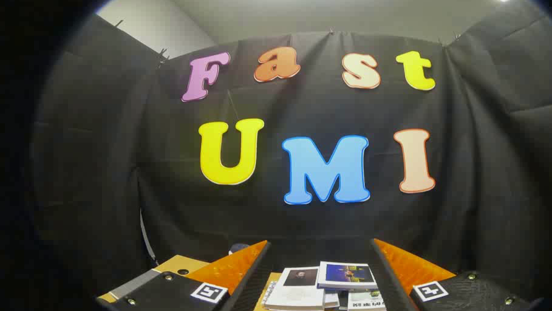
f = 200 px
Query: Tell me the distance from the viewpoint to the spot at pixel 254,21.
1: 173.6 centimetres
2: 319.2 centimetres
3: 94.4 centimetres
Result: 1
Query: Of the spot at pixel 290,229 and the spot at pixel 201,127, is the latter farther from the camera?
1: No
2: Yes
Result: 2
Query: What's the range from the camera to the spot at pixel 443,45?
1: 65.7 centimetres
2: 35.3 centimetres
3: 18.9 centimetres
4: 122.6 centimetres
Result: 1
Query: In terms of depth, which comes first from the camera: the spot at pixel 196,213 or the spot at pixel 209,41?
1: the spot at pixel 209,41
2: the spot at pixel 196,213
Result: 2
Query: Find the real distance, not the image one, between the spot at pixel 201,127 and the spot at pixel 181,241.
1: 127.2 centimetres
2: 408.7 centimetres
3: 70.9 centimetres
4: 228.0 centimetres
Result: 3
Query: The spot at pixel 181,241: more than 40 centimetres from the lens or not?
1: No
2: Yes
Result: 2
